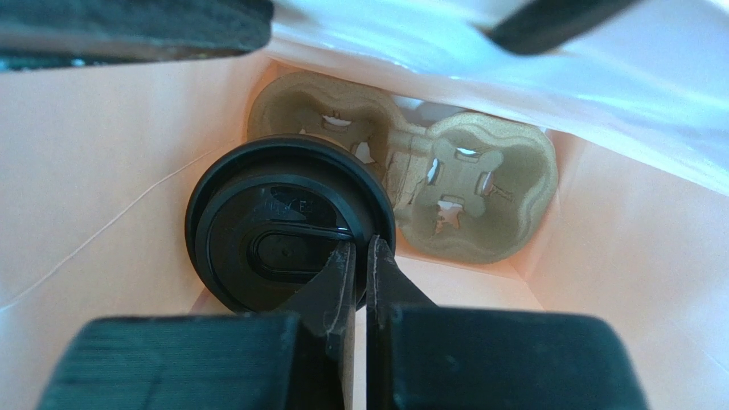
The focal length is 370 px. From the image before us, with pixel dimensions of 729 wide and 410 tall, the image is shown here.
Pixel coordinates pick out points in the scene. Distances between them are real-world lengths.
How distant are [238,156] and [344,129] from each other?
4.38 inches

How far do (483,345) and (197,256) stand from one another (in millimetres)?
134

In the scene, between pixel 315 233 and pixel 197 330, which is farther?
pixel 315 233

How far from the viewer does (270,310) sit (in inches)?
5.92

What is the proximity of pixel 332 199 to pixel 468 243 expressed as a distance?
17.9 centimetres

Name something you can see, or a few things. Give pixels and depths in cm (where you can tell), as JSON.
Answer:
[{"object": "moulded pulp cup carrier", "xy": [479, 188]}, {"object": "takeout coffee", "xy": [282, 230], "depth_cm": 14.2}]

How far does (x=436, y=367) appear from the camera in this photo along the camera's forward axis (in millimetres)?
31

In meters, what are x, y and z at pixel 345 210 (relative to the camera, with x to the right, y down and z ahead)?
(-0.005, 0.002, 0.137)

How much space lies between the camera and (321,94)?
0.227 m

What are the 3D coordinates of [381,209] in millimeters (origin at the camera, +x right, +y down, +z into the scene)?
(9, 2, 147)

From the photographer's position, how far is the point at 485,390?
0.030 metres

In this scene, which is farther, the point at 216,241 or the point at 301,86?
the point at 301,86

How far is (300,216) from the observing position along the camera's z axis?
0.464ft

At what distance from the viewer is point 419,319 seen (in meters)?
0.034

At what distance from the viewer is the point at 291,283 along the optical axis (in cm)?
14.8

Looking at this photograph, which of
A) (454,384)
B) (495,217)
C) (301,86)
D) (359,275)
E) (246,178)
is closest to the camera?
(454,384)

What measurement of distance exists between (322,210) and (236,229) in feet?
0.111

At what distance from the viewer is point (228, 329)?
0.033 m
